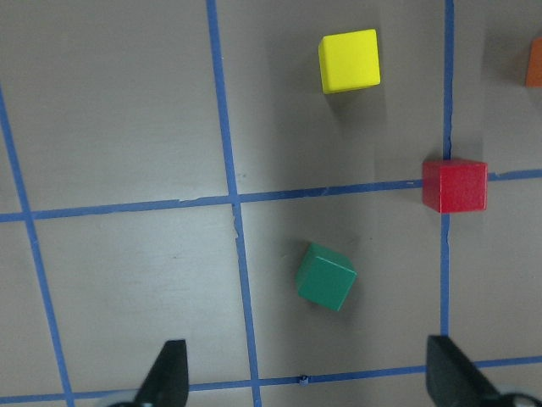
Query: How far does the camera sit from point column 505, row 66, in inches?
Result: 16.5in.
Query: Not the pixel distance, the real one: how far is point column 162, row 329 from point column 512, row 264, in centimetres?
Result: Roughly 43.1cm.
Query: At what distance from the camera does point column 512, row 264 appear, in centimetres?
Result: The depth is 46.9cm.
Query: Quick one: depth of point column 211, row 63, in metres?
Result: Depth: 0.416m.
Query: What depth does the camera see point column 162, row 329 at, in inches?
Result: About 19.0in.
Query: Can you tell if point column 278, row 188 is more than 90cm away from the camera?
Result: Nope.
